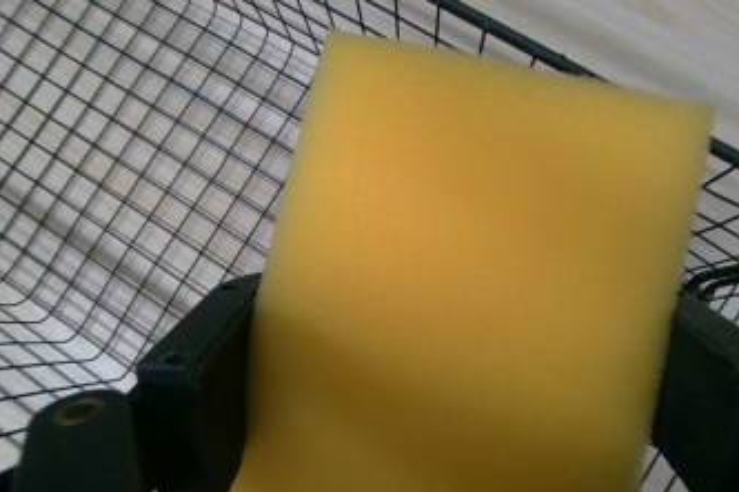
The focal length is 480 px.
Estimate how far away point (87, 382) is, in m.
0.19
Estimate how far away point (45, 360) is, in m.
0.19
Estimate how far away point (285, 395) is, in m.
0.08
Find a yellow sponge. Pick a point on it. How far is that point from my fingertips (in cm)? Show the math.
Where the fingertips would meet: at (432, 293), depth ≈ 11.2 cm
Yellow sponge: at (469, 293), depth ≈ 7.7 cm
Ahead = object depth - fingertip depth = 7.7 - 11.2 = -3.5 cm
Right of the fingertips ≈ 0.3 cm
Down from the fingertips ≈ -0.2 cm
Total distance = sqrt(ahead^2 + right^2 + down^2) = sqrt((-3.5)^2 + 0.3^2 + (-0.2)^2) = 3.5 cm
